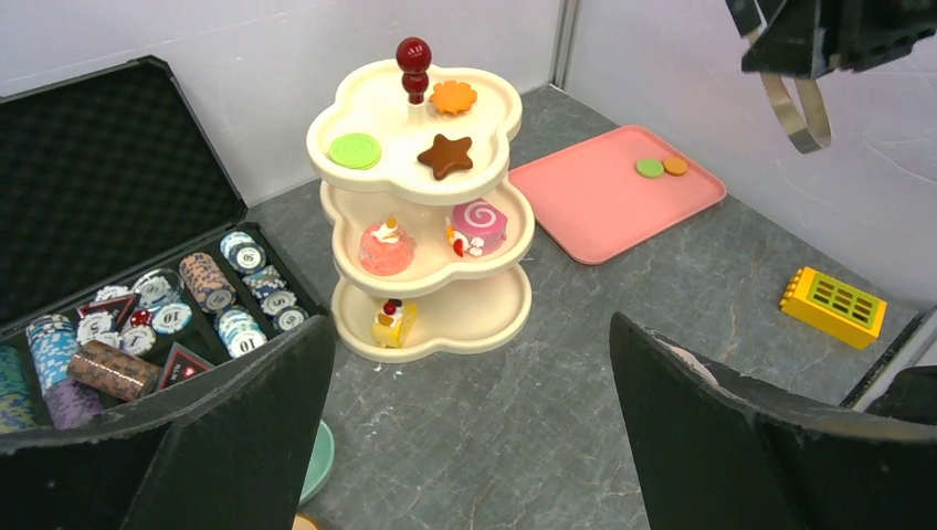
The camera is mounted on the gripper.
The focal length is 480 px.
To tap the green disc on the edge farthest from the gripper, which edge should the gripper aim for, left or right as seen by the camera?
left
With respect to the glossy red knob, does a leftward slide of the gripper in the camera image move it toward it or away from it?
toward it
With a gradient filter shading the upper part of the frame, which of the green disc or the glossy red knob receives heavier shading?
the glossy red knob
